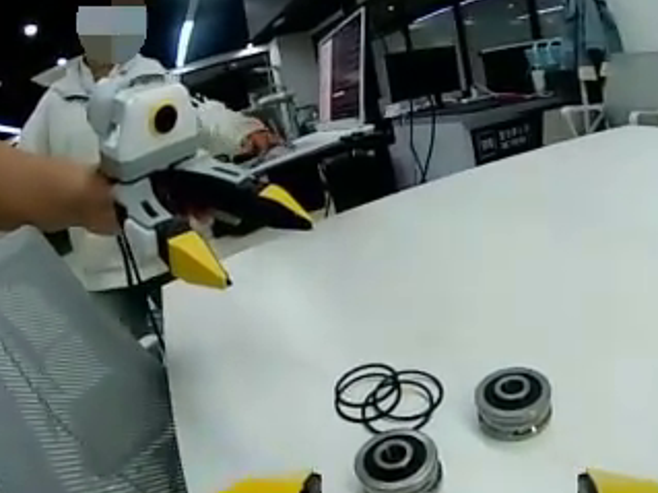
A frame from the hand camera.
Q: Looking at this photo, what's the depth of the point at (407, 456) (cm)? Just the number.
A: 19.0
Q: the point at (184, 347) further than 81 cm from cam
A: no
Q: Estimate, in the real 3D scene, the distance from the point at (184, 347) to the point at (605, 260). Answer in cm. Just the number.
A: 41.9
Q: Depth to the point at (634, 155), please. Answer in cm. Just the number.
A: 66.6
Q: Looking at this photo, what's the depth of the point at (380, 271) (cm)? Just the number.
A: 46.2
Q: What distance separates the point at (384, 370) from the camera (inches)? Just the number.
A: 11.7
